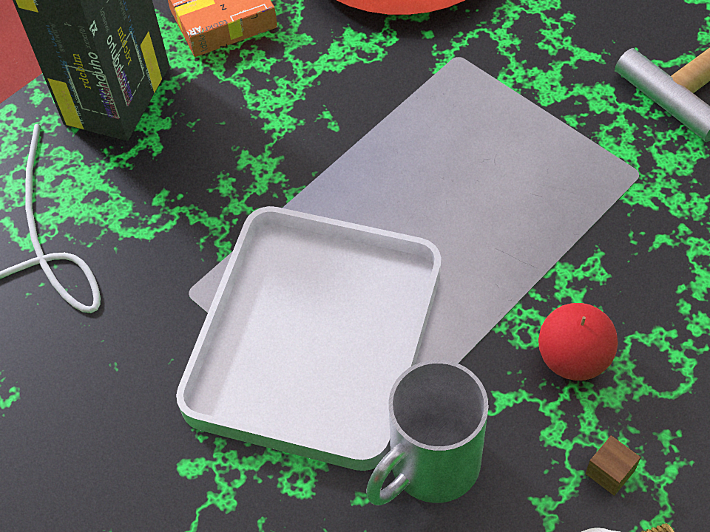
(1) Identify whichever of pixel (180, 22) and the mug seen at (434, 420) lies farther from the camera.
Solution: Pixel (180, 22).
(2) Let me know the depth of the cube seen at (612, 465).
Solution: ~33.5 inches.
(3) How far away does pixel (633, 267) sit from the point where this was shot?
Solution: ~38.3 inches.
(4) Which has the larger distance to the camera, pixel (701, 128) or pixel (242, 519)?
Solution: Pixel (701, 128).
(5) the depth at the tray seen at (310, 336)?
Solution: ~37.2 inches.
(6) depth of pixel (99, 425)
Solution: ~36.1 inches.
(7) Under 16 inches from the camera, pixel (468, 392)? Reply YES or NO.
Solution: NO.
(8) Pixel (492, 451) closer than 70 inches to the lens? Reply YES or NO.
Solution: YES.
